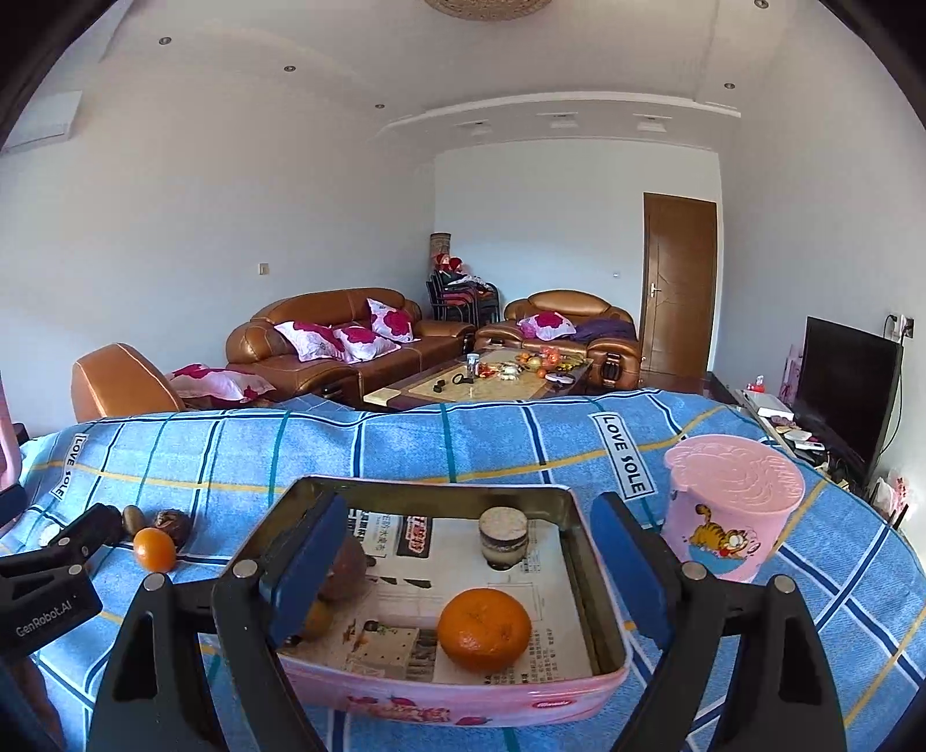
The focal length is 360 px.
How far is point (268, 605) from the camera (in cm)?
6.0
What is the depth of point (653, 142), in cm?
290.5
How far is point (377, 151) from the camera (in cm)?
304.5
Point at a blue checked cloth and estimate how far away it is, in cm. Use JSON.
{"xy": [223, 468], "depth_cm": 26.6}
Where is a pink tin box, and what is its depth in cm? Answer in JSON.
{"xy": [513, 698], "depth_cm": 10.0}
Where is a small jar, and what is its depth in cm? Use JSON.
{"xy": [503, 526], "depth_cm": 22.0}
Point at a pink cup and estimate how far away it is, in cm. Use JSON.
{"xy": [734, 494], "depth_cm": 15.5}
